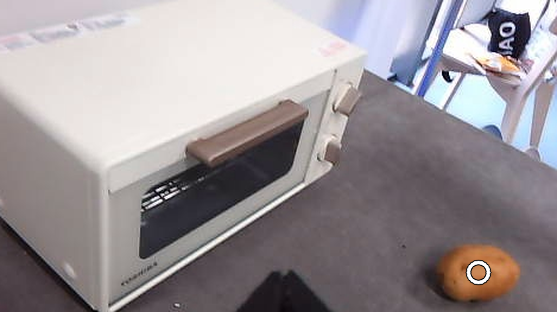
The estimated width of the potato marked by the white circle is 2.5in.
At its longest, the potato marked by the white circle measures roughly 3.6in.
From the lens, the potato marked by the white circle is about 23.3in away.
